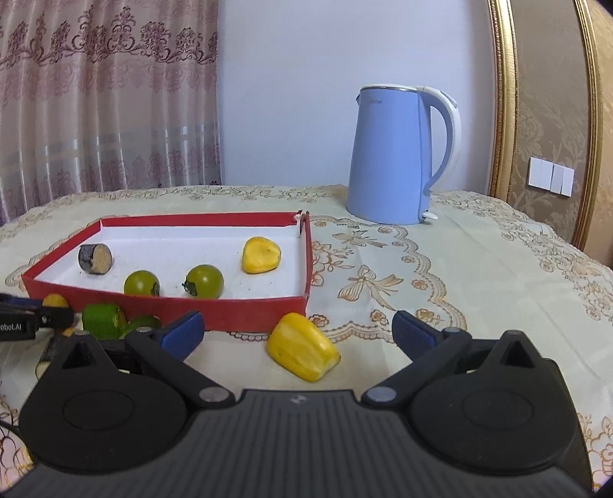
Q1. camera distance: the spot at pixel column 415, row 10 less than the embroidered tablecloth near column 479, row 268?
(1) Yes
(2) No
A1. (2)

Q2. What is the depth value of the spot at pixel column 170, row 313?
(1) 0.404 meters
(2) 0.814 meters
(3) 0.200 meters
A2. (3)

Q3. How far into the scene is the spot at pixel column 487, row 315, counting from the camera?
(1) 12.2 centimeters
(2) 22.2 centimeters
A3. (2)

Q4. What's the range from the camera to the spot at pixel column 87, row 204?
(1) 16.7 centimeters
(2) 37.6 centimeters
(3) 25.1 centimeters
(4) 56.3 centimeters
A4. (4)

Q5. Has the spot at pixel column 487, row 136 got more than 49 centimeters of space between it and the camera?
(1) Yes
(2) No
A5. (1)

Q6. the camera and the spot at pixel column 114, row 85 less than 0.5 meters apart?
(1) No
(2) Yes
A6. (1)

